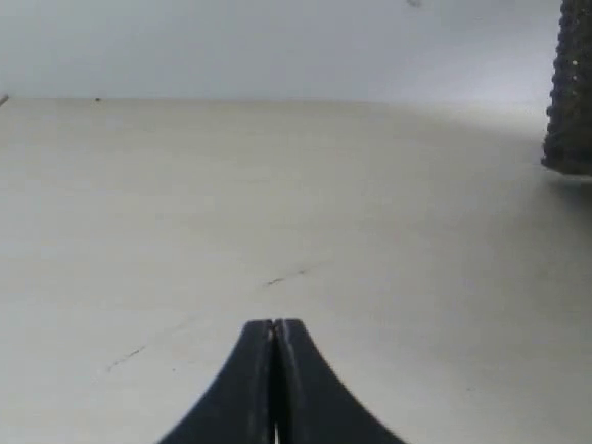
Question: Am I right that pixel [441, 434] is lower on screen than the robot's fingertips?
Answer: yes

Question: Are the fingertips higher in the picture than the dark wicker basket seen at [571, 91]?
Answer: no

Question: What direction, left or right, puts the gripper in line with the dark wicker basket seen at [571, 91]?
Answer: right

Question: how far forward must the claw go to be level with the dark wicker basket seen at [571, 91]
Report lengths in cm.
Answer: 32.4cm

